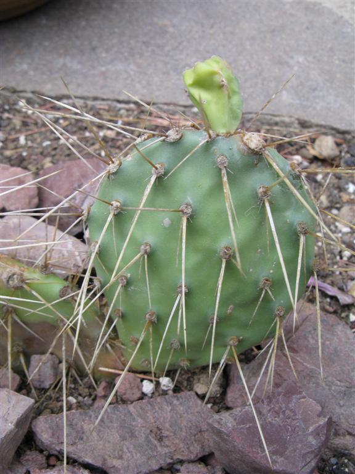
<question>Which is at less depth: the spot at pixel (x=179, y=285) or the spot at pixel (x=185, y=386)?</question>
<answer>It looks like the spot at pixel (x=179, y=285) is nearer.</answer>
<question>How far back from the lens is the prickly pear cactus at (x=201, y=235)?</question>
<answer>Looks like 0.371 metres.</answer>
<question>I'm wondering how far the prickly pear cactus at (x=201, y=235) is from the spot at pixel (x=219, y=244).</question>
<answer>The distance is about 0.009 metres.</answer>
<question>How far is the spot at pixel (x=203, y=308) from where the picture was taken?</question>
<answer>Roughly 0.386 metres from the viewpoint.</answer>
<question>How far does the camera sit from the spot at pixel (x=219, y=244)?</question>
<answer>It's about 0.370 metres away.</answer>
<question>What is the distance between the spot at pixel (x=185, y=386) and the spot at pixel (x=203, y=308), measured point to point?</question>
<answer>0.074 metres or so.</answer>
